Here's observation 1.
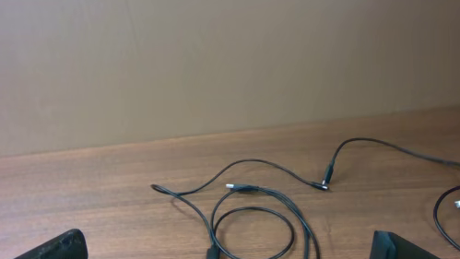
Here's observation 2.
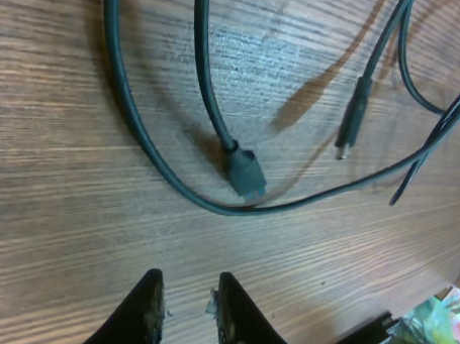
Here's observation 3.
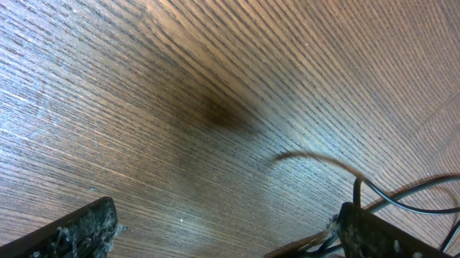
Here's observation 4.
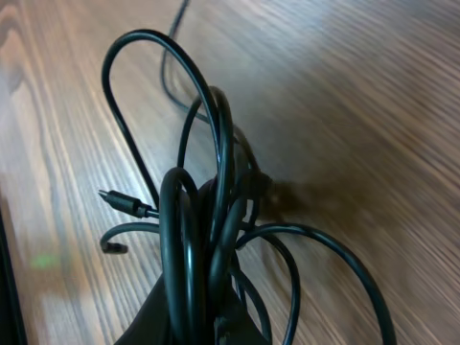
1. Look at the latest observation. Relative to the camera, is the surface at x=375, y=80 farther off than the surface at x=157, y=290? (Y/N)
Y
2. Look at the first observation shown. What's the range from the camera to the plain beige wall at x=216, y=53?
57.6 cm
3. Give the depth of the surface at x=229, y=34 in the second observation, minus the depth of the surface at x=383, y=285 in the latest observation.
-3.5 cm
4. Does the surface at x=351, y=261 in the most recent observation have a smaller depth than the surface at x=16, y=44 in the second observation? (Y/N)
N
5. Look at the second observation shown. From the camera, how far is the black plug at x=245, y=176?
14.6 cm
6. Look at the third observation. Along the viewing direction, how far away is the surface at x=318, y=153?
13.4 cm
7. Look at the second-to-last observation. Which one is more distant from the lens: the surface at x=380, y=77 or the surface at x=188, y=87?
the surface at x=380, y=77
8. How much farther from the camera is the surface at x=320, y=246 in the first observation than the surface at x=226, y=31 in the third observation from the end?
20.5 cm
